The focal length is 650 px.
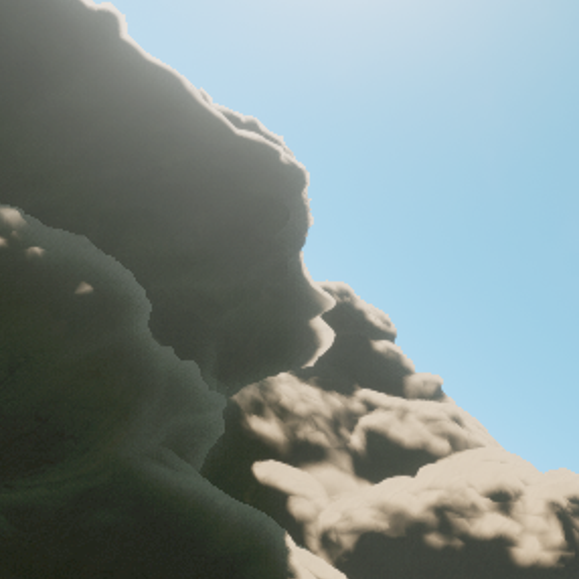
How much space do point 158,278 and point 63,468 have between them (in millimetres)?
22162

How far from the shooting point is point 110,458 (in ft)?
113

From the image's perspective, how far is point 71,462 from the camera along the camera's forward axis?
31785 mm

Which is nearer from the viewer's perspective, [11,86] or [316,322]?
[11,86]

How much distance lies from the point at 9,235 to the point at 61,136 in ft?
68.7

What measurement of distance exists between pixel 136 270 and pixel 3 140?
1321 cm

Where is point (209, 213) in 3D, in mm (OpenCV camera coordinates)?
(-6237, -6476, 52887)

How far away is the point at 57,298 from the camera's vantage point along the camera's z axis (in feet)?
101

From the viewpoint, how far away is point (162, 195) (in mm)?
49076

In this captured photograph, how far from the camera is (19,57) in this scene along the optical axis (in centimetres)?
4815

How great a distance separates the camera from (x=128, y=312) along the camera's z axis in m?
33.9

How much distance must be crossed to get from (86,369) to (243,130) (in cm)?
2915

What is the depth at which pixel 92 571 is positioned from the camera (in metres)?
31.3

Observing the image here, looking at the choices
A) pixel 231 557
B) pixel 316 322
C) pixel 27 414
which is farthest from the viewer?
pixel 316 322

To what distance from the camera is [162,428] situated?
40.1 metres

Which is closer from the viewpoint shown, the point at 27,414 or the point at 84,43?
the point at 27,414

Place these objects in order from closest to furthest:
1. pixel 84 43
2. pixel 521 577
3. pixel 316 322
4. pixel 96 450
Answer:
pixel 96 450 → pixel 84 43 → pixel 316 322 → pixel 521 577

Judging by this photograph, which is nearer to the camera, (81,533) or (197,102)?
(81,533)

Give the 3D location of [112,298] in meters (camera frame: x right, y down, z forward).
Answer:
(-8.37, 0.11, 33.05)

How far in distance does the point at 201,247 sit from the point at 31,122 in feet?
51.3

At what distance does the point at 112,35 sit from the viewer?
166 ft

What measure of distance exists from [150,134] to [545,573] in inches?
2741

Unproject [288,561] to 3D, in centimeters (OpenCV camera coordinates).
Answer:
(22, 1386, 3691)
